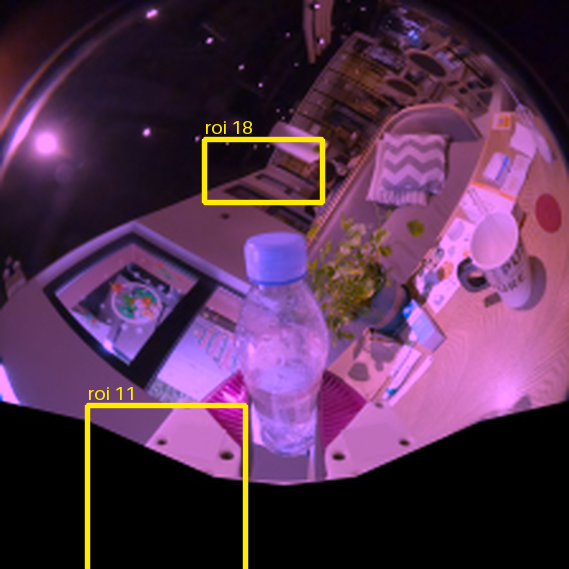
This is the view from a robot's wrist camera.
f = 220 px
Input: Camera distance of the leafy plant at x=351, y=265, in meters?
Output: around 0.42 meters
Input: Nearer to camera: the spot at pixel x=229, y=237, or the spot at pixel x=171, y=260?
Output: the spot at pixel x=171, y=260
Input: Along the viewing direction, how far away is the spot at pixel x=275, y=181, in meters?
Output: around 5.44 meters
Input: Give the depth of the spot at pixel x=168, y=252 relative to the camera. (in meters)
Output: around 1.82 meters
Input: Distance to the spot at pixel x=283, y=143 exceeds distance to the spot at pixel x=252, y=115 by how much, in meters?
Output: around 1.10 meters
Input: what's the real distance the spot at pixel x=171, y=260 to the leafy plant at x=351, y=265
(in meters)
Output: around 1.77 meters
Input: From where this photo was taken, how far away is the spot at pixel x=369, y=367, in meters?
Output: around 0.46 meters
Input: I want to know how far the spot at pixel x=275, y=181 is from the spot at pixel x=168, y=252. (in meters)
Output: around 4.41 meters
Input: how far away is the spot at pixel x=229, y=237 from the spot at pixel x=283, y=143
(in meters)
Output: around 3.38 meters
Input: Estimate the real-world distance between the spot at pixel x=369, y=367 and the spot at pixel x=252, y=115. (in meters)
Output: around 4.44 meters
